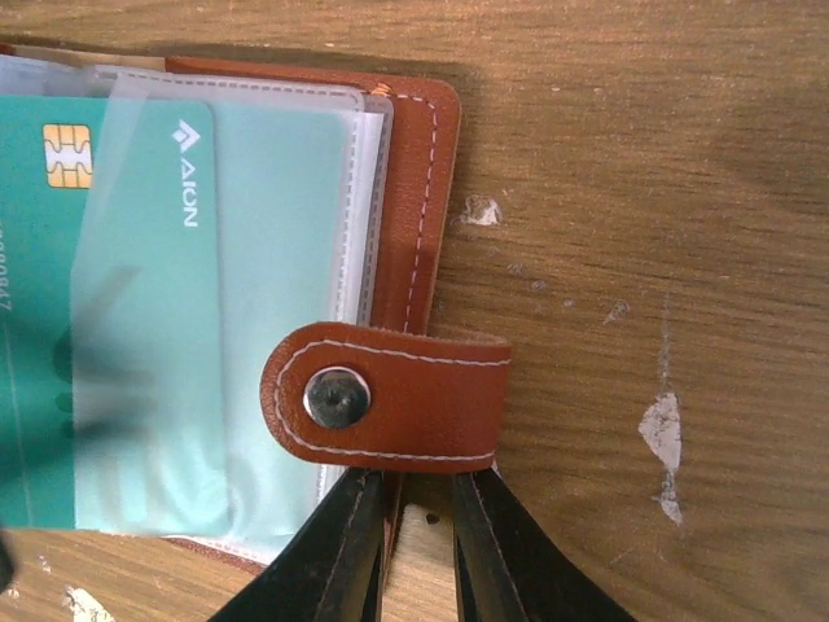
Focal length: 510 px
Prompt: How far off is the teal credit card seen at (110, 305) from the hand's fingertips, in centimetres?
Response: 6.8

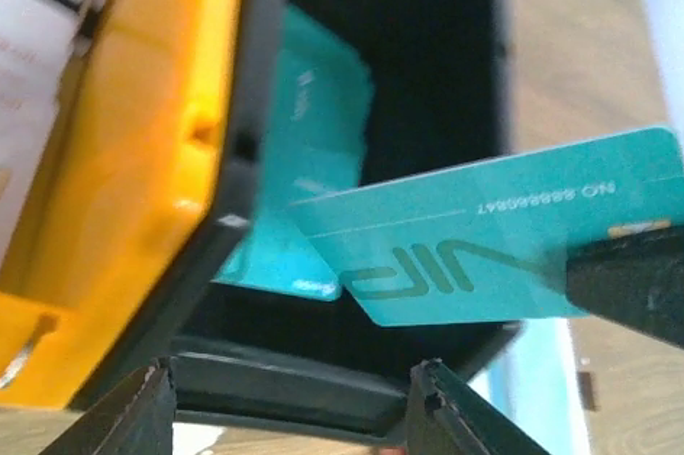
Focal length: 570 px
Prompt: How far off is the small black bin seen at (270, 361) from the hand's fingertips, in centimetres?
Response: 6.0

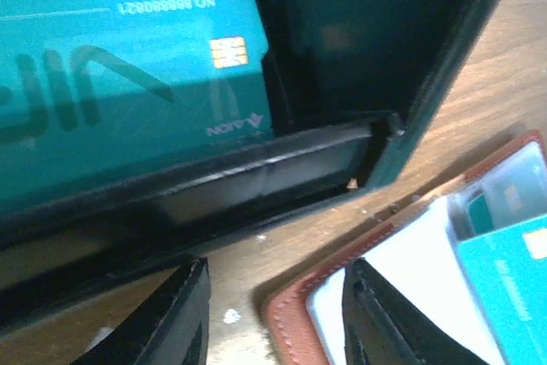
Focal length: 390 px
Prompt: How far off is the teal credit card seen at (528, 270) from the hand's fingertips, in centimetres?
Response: 10.5

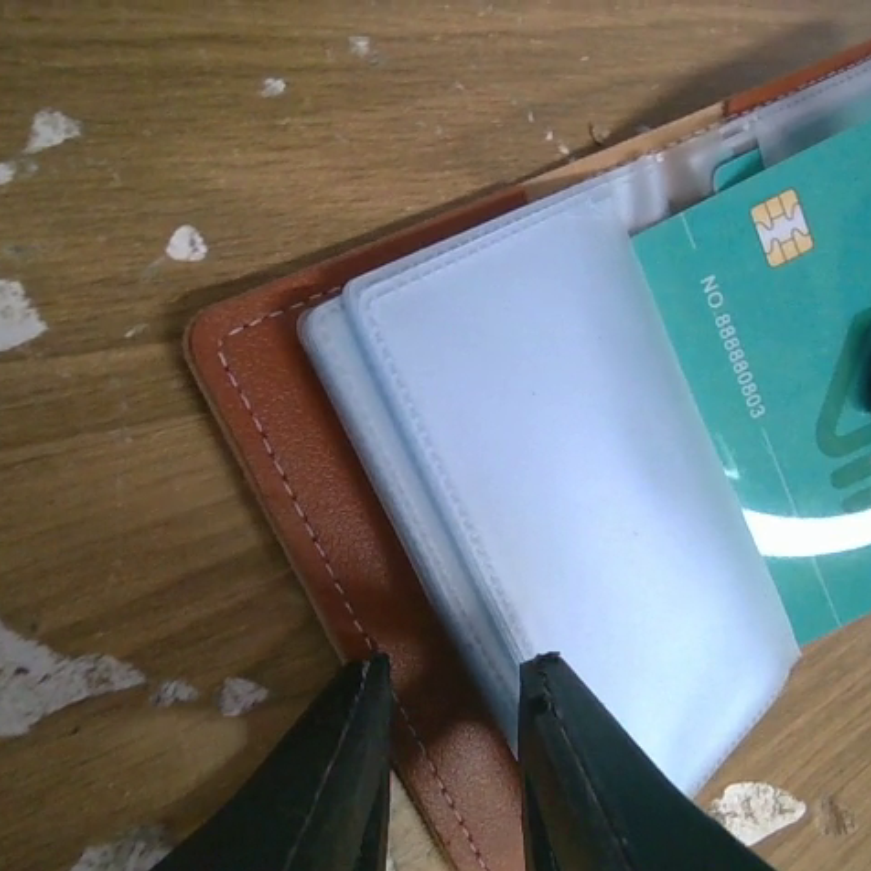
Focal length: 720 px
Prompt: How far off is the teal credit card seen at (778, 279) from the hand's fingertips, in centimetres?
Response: 8.7

